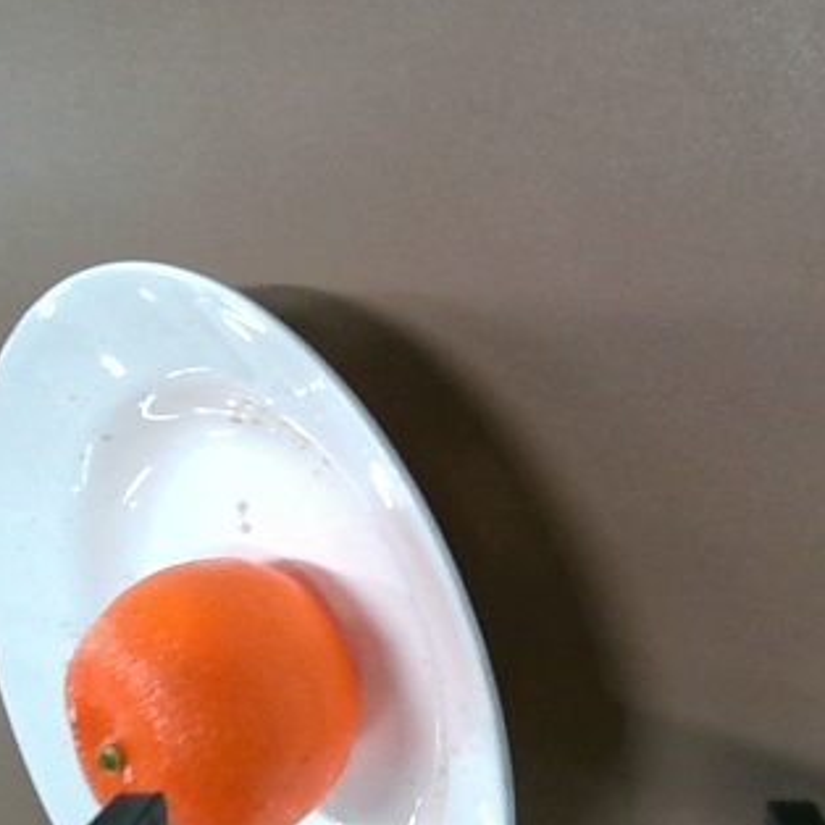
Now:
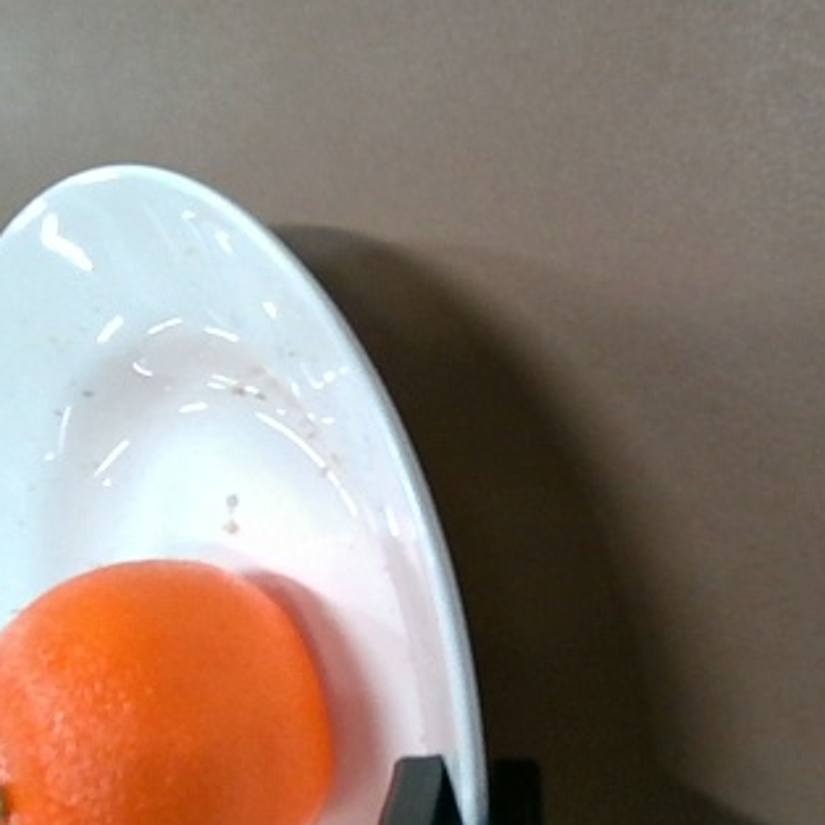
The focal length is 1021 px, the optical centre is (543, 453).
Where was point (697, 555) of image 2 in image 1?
[550, 459]
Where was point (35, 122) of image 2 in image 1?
[3, 191]
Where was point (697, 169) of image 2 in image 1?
[510, 181]
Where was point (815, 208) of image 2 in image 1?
[590, 201]
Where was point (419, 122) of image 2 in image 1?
[311, 164]
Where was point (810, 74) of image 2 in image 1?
[573, 107]
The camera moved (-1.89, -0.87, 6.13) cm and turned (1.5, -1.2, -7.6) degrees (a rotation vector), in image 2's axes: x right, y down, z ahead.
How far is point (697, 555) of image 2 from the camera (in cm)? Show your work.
Match in image 1: (550, 459)
Lens distortion: small
With the camera's turn undone = (550, 459) rotated by (-1.5, 1.2, 7.6) degrees = (569, 488)
Parallax in x = 569 - 697 = -128 px
Pixels from centre = 569 - 543 = 26 px
Depth = (focal length * move right - pixels from centre * move ahead) / parallax = (1021 * (-1.89) - 26 * 6.13) / (-128) = (-1929.69 - 159.38) / (-128) = -2089.07 / (-128) = 16.3 cm
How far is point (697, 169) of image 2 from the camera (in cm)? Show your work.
Match in image 1: (510, 181)
Lens distortion: small
With the camera's turn undone = (510, 181) rotated by (-1.5, 1.2, 7.6) degrees = (566, 209)
Parallax in x = 566 - 697 = -131 px
Pixels from centre = 566 - 543 = 23 px
Depth = (focal length * move right - pixels from centre * move ahead) / parallax = (1021 * (-1.89) - 23 * 6.13) / (-131) = (-1929.69 - 140.99) / (-131) = -2070.68 / (-131) = 15.8 cm
